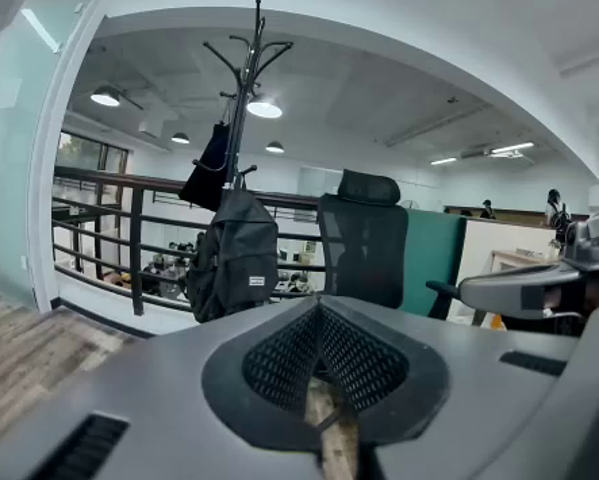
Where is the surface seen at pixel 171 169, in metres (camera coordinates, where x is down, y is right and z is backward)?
(-1.786, -3.564, -4.916)

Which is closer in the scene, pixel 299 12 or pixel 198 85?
pixel 299 12

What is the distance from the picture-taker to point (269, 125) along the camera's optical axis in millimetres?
4593

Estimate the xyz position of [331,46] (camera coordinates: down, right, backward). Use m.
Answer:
(-2.861, 0.447, -2.177)

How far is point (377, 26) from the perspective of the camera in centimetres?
82.3

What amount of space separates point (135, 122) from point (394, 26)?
16.311 feet

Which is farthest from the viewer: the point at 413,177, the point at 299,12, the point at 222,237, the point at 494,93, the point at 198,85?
the point at 413,177

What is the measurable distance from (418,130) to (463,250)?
4.445 metres

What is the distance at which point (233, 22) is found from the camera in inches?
33.98

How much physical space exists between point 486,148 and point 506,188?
1.229 meters

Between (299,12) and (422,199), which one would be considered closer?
(299,12)

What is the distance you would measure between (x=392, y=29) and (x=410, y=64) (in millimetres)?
334

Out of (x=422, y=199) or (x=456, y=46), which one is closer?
(x=456, y=46)

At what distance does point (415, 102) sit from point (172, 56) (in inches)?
185.00

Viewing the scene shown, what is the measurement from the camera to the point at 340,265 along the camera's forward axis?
907 millimetres

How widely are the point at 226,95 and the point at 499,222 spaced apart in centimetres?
195.2

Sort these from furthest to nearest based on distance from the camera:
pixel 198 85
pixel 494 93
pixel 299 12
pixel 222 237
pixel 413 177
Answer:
pixel 413 177 > pixel 198 85 > pixel 494 93 > pixel 299 12 > pixel 222 237

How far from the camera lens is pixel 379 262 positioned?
0.961 metres

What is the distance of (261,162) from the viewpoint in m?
5.244

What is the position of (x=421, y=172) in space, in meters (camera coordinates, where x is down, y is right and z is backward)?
(-1.925, 3.658, -5.255)

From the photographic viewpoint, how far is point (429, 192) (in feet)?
17.608

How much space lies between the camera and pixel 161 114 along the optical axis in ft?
11.395

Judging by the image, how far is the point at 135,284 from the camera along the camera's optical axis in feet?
3.671
